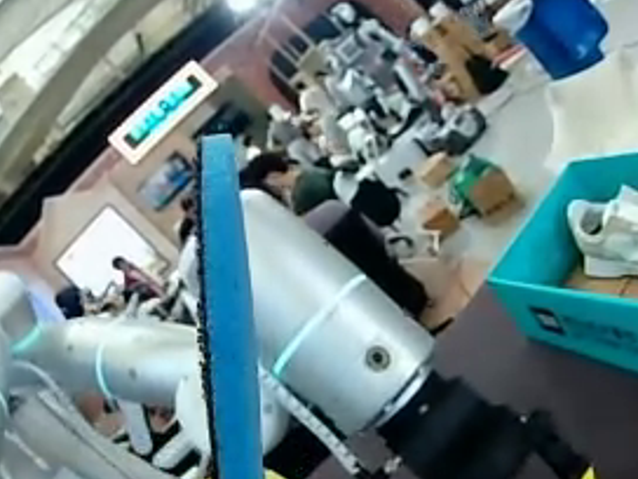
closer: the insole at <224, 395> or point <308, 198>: the insole at <224, 395>
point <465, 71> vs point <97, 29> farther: point <97, 29>
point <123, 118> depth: 7.44 m
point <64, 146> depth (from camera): 7.39 m
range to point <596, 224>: 0.71 m
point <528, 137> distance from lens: 3.43 m
